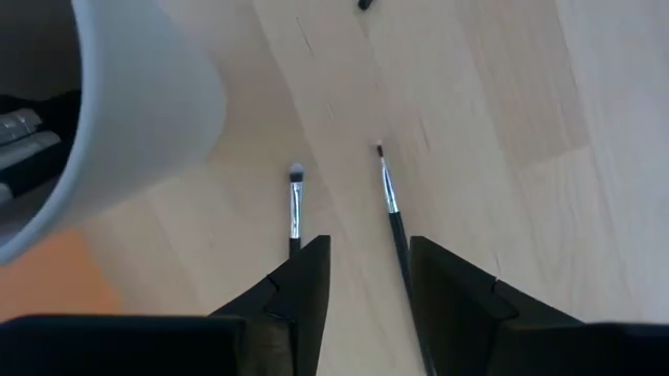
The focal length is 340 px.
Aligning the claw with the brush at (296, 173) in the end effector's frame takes 3.2 cm to the left and 0.3 cm up.
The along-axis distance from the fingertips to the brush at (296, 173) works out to 7.6 cm.
